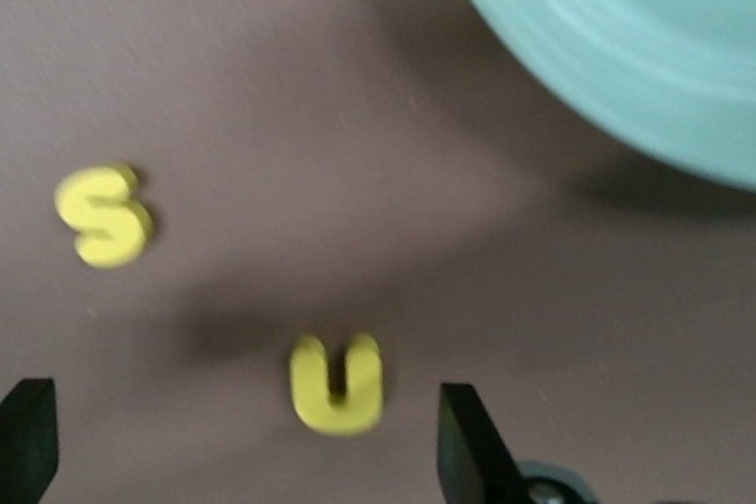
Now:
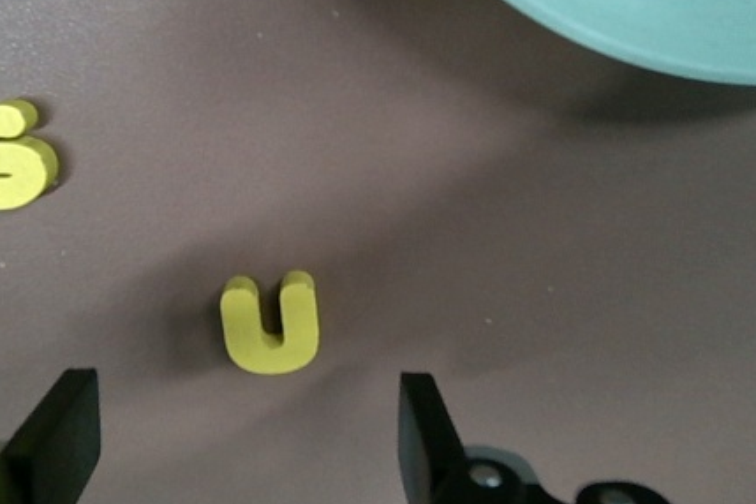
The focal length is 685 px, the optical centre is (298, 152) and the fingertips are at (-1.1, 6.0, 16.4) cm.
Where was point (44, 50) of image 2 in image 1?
[145, 117]
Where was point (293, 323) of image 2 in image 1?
[356, 383]
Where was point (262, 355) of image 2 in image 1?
[328, 415]
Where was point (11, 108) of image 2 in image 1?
[114, 173]
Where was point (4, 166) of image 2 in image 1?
[103, 224]
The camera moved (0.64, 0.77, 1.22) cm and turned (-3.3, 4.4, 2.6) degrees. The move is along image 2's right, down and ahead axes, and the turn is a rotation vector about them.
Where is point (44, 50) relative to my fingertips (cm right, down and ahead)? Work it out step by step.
In image 1: (145, 117)
Lens distortion: small
Corrected for the turn = (145, 117) rotated by (3.3, -4.4, -2.6) degrees = (86, 85)
Disparity in x = 86 - 44 = 42 px
Pixels from centre = 86 - 298 = -212 px
Depth = (focal length * move right - pixels from centre * move ahead) / disparity = (685 * 0.64 - (-212) * 1.22) / 42 = (438.4 - (-258.64)) / 42 = 697.04 / 42 = 16.6 cm
Right of the camera = (x - centre x) * depth / focal length = (44 - 298) * 16.6 / 685 = -6.2 cm
Down from the camera = (y - centre y) * depth / focal length = (50 - 152) * 16.6 / 685 = -2.5 cm
From the fingertips = (right, down, depth) - fingertips = (-6.2, -2.5, 16.6) - (-1.1, 6.0, 16.4) = (-5.1, -8.5, 0.2) cm
Between the fingers? no
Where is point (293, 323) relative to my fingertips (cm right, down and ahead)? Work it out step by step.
In image 1: (356, 383)
Lens distortion: small, but the parallax is too slight for a reliable depth
Depth: about 16.7 cm
Right of the camera = (x - centre x) * depth / focal length = (293 - 298) * 16.7 / 685 = -0.1 cm
Down from the camera = (y - centre y) * depth / focal length = (323 - 152) * 16.7 / 685 = 4.2 cm
From the fingertips = (right, down, depth) - fingertips = (-0.1, 4.2, 16.7) - (-1.1, 6.0, 16.4) = (1.0, -1.8, 0.3) cm
Between the fingers? maybe
